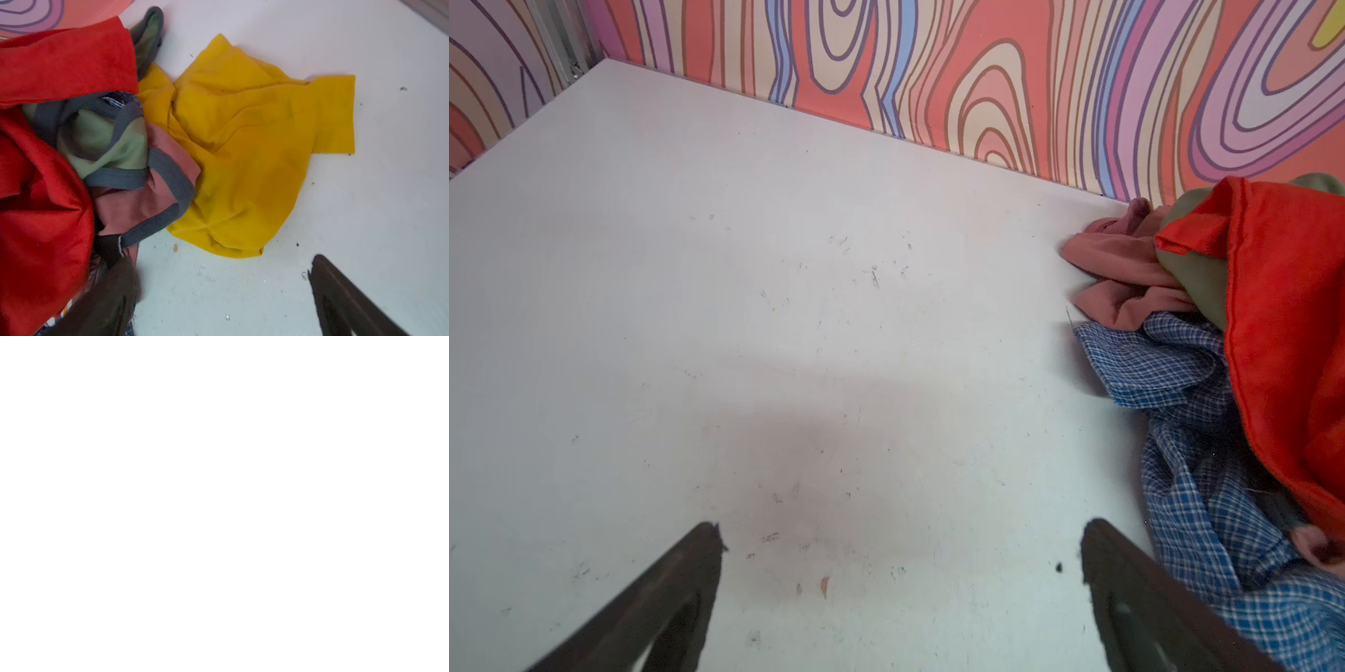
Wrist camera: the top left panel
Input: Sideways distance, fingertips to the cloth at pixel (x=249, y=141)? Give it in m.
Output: 0.028 to the right
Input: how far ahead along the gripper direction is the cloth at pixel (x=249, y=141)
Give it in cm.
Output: 10.5
